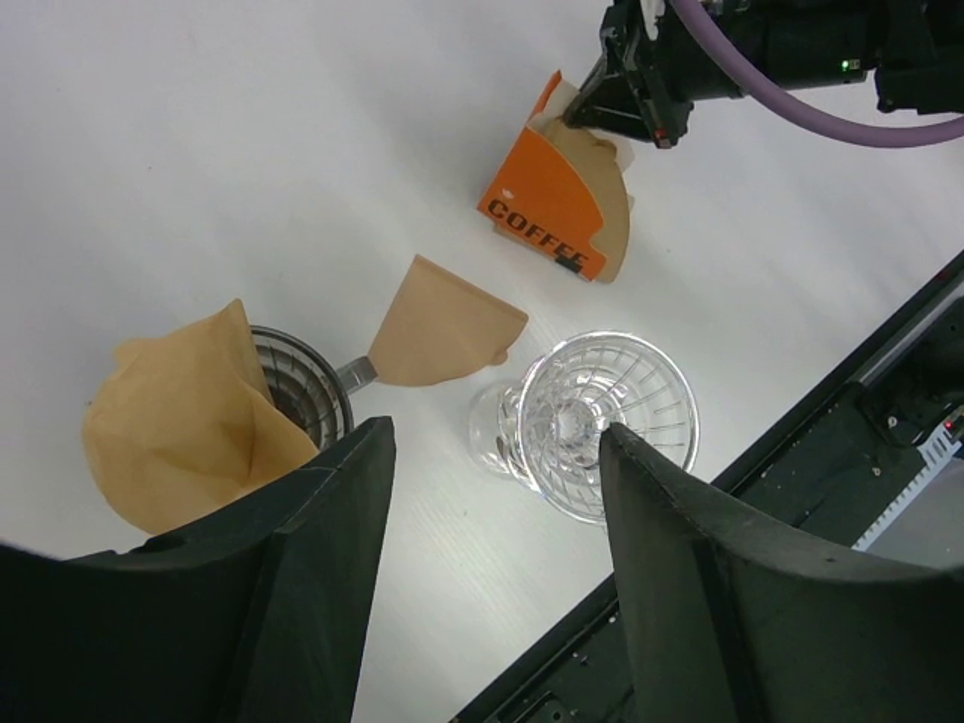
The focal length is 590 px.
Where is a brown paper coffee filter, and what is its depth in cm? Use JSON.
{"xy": [186, 433], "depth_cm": 29.3}
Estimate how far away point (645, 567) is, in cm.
10.2
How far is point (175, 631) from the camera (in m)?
0.05
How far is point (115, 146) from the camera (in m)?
0.48
